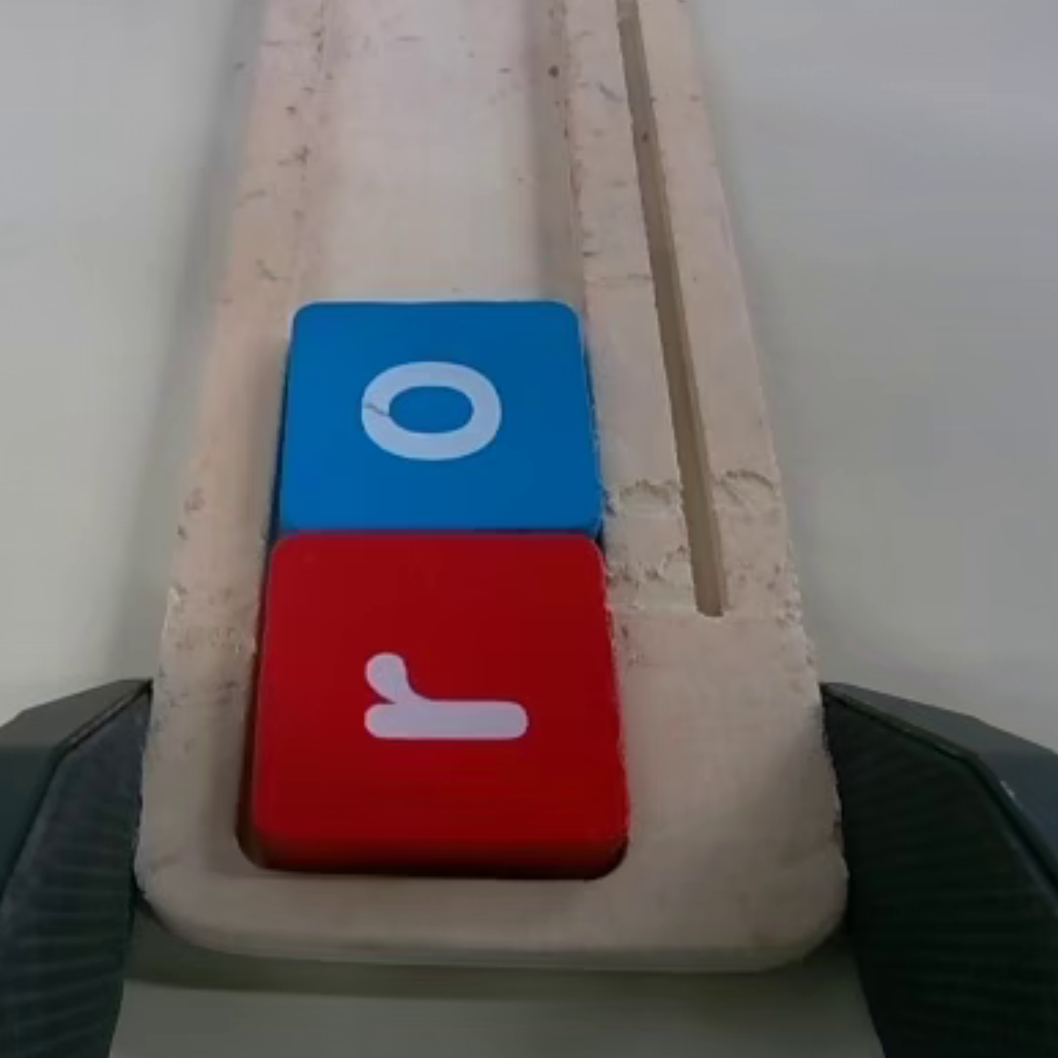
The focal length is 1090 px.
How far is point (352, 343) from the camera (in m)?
0.112
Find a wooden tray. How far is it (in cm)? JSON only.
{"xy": [727, 774], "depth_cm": 9.3}
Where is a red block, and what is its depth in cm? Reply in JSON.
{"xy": [437, 697], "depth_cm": 9.1}
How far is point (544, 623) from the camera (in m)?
0.093
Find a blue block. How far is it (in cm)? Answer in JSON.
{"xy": [439, 417], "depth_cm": 10.7}
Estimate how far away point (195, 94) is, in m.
0.163
